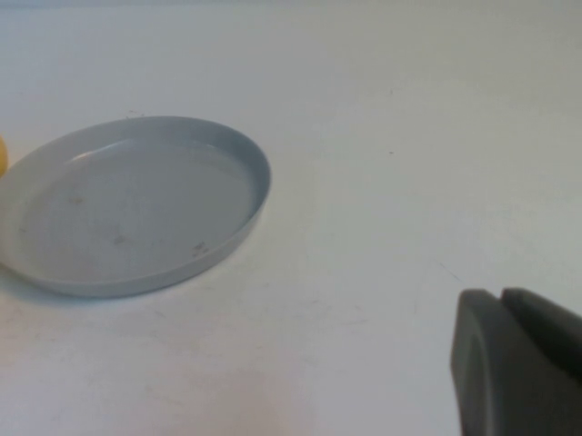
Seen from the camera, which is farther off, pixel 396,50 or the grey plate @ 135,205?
Pixel 396,50
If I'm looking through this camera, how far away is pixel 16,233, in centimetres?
~34.3cm
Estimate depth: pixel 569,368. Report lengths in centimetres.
~8.9cm
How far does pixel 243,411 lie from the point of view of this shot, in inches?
~10.0in
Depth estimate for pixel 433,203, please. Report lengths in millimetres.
~360mm
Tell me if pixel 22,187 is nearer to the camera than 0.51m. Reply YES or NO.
YES
